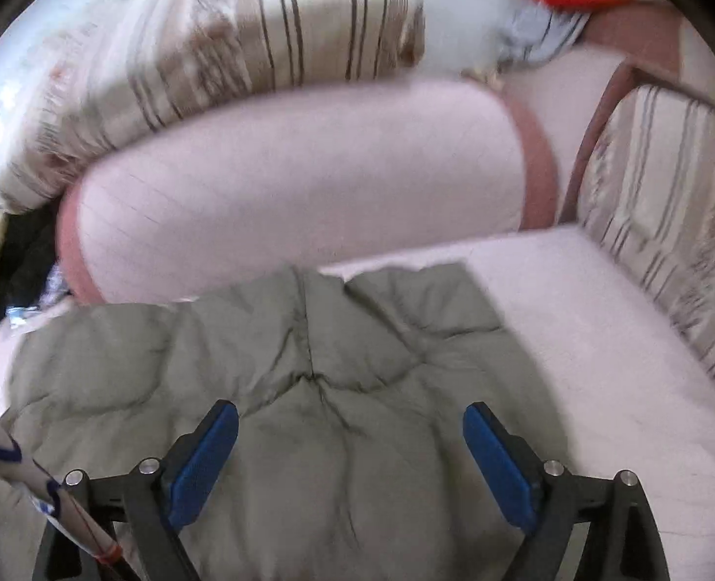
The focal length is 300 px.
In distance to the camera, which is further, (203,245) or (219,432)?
(203,245)

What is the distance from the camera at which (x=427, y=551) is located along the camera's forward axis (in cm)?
11.5

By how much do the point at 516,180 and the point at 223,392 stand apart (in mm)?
440

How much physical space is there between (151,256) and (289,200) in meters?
0.201

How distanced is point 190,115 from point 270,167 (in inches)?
6.46

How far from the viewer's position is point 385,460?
165mm

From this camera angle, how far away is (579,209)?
0.406 meters

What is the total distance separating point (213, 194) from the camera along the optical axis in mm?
321

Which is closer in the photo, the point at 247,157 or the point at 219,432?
the point at 219,432

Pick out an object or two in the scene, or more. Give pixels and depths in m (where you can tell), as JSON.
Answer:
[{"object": "striped armrest", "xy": [675, 202]}, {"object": "pink bolster cushion", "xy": [297, 188], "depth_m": 0.336}]

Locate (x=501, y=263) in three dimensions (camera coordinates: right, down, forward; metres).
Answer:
(0.183, -0.037, 0.353)

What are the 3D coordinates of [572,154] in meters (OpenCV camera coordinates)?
(0.352, -0.235, 0.366)

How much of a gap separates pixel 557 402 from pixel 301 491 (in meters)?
0.217

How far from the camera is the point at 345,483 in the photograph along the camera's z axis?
155mm

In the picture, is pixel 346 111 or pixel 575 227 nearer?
pixel 346 111

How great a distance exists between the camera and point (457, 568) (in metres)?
0.107

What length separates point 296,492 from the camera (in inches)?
5.85

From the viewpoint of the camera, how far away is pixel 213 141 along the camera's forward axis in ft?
1.033
